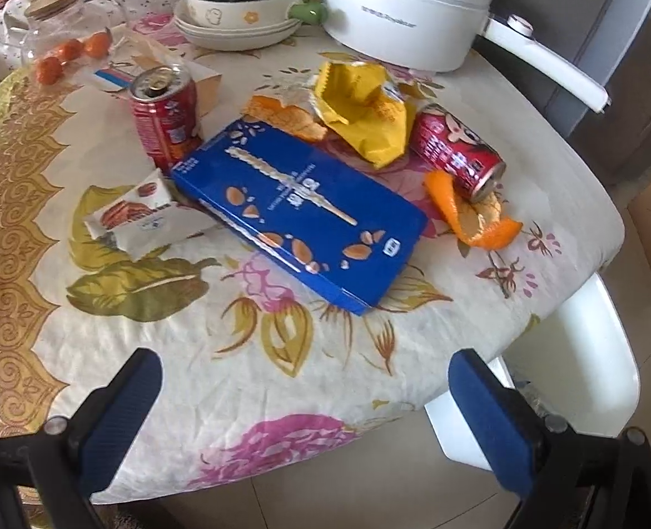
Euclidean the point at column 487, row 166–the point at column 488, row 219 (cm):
5.1
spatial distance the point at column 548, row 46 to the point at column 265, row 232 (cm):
61.8
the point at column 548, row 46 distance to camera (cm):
42.7
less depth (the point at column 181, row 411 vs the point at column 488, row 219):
point at column 181, row 411
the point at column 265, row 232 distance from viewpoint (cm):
22.4
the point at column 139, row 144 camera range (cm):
27.4
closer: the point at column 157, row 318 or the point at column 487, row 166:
point at column 157, row 318
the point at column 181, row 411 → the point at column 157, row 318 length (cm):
6.5
